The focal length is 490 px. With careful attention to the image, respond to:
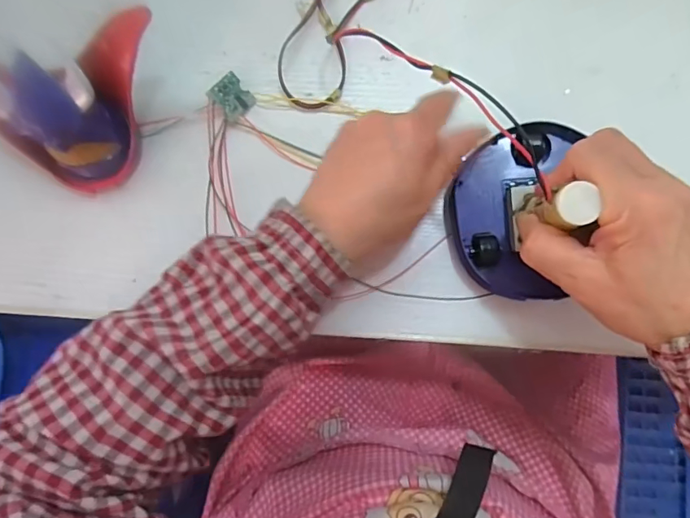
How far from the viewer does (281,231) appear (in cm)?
25.8

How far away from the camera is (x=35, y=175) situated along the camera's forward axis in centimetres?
33.7

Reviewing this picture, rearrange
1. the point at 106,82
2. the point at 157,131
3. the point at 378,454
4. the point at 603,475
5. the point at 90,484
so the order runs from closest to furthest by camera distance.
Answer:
the point at 90,484, the point at 106,82, the point at 157,131, the point at 378,454, the point at 603,475

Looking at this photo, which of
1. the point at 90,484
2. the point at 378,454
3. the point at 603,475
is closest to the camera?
the point at 90,484

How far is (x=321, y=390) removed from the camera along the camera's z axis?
47.9cm

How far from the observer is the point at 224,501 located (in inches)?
18.03

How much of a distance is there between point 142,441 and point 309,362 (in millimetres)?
257

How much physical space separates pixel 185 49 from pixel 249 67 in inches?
1.90

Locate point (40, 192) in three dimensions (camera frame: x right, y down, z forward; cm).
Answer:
(-20.5, -4.5, 33.8)

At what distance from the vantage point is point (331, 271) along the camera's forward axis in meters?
0.255

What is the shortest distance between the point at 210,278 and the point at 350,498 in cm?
20.9

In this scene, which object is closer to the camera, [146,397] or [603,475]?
[146,397]

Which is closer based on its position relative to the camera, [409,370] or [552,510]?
[552,510]

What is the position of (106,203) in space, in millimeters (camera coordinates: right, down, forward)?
(-160, -38, 336)

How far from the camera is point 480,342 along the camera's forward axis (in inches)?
12.82

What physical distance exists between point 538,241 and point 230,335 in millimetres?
161

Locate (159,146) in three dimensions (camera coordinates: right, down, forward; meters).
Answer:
(-0.127, -0.077, 0.340)

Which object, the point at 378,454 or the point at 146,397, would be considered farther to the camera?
the point at 378,454

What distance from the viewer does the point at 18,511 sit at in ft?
0.702

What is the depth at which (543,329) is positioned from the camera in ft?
1.035

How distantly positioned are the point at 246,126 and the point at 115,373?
0.590 feet

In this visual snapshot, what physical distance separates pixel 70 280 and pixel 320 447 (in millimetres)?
246

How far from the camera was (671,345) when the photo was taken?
0.220m
